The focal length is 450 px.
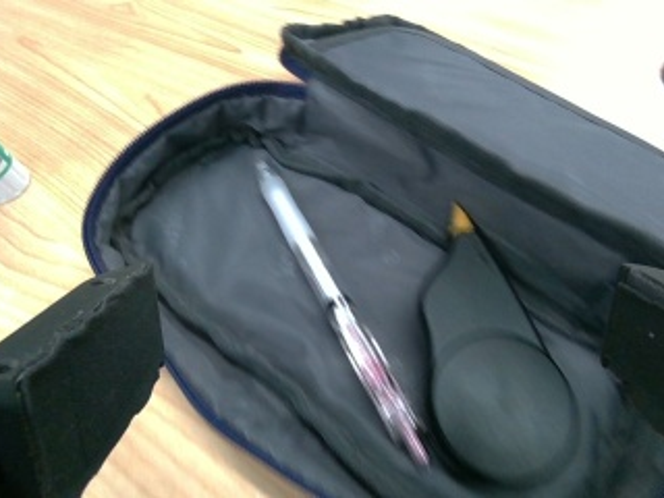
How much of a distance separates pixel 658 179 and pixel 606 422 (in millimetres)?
98

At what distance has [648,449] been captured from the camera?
141 millimetres

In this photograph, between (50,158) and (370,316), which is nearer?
(370,316)

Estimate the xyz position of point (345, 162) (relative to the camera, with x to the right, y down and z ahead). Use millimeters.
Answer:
(7, -41, 213)

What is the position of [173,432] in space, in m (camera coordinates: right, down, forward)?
(-0.060, 0.070, 0.173)

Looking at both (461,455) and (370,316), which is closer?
(461,455)

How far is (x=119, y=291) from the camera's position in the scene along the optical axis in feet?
0.239

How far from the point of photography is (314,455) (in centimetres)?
15.6

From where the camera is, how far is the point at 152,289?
3.20 inches

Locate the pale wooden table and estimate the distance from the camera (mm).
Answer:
[30,270], 213 mm

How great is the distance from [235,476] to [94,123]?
20.5cm

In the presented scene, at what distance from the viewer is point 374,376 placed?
163 millimetres

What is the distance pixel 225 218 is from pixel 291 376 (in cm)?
7.7

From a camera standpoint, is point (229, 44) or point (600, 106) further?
point (229, 44)

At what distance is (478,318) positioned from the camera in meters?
0.158

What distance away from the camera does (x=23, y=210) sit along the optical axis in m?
0.230

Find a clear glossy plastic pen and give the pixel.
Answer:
(320, 281)

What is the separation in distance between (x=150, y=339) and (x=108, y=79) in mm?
249

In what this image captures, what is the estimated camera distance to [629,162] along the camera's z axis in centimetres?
18.1
